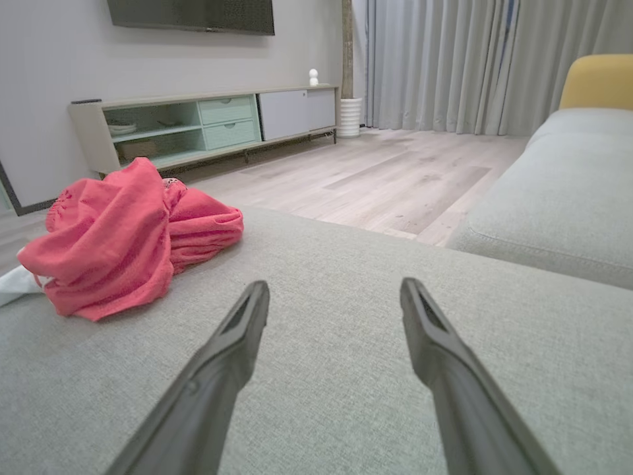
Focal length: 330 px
Q: Judging from the image, how far is the TV cabinet near (204, 125) from the garment near (124, 243)?
(a) 4.0 ft
(b) 6.5 ft
(c) 2.5 ft
(d) 1.5 ft
A: (b)
Q: how about the TV cabinet near (204, 125), is it farther than 20 ft from the camera
(a) Yes
(b) No
A: (b)
Q: Tell me whether the point at (223, 402) is closer to the camera than the garment near (124, 243).
(a) No
(b) Yes
A: (b)
Q: Is it the case that the point at (291, 193) lies farther from the camera than the point at (453, 103)?
(a) Yes
(b) No
A: (b)
